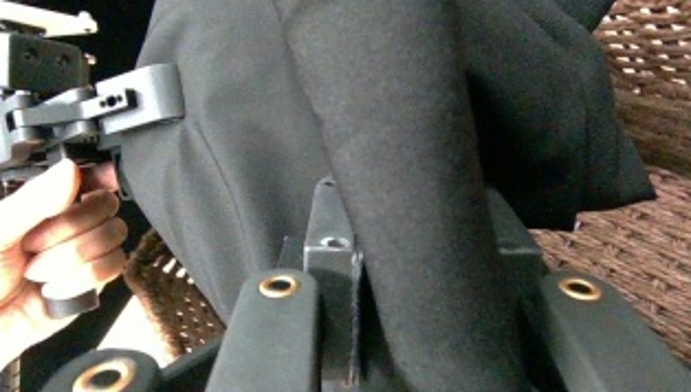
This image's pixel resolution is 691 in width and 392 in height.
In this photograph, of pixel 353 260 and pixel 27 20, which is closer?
pixel 353 260

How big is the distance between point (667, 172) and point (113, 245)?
0.966ft

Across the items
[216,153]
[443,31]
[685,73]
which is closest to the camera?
[443,31]

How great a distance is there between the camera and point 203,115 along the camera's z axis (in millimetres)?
179

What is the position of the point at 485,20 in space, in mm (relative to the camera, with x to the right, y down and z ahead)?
(36, -45, 121)

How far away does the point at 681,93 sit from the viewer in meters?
0.24

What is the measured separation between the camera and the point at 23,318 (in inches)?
10.08

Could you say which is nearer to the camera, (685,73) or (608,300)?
(608,300)

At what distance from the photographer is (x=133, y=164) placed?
0.738ft

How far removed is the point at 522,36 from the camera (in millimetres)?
120

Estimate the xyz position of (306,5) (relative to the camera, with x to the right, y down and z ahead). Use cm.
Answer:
(-0.5, -2.5, 6.2)

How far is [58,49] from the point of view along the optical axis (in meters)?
0.27

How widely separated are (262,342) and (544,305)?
0.04 meters

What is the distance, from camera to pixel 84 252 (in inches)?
9.98

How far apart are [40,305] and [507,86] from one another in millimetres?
264

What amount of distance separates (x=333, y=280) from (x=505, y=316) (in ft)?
0.09

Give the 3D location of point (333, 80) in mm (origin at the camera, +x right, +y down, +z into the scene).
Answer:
(-2, -15, 63)

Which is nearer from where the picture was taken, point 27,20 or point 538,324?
point 538,324

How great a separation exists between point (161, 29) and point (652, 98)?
0.841ft

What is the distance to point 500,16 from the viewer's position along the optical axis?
123 millimetres

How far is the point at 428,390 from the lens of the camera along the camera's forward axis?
67 mm

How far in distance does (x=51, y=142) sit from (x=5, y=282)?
0.252 feet

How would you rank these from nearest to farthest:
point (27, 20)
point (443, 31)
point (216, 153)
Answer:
point (443, 31) < point (216, 153) < point (27, 20)
